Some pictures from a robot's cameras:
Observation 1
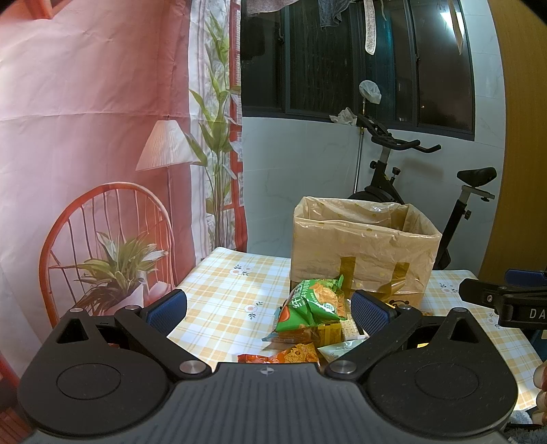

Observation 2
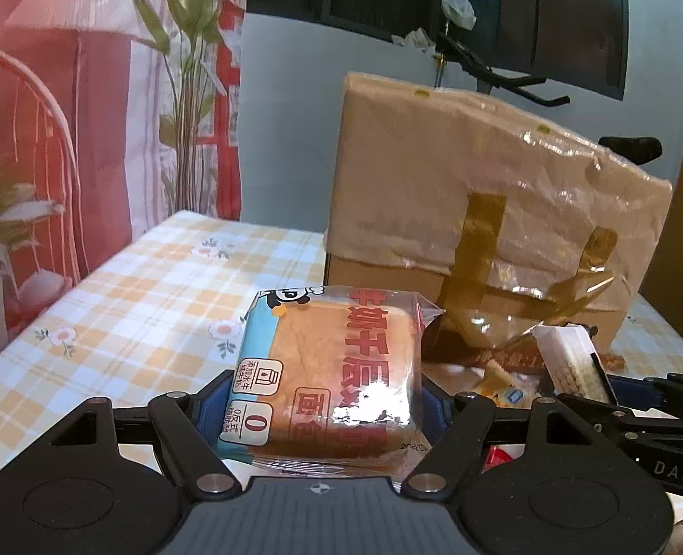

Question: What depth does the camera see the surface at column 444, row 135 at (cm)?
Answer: 22 centimetres.

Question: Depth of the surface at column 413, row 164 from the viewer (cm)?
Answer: 23 centimetres.

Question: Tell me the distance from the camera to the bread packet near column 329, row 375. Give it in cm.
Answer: 13 centimetres.

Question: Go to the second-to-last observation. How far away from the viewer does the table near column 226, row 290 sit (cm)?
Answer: 63 centimetres.

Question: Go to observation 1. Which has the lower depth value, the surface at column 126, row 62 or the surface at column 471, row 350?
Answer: The surface at column 471, row 350.

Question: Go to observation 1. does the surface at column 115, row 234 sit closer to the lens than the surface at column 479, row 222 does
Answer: Yes.

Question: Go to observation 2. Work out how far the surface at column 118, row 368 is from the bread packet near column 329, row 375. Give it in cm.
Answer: 22 centimetres.

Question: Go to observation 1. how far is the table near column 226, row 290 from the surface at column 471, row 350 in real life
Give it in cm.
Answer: 61 centimetres.

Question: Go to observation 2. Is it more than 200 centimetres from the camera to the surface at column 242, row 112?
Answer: No.

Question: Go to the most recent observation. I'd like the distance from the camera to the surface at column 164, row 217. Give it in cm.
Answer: 58 centimetres.

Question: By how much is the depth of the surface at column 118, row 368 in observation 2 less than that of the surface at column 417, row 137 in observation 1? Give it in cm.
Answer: 117 centimetres.

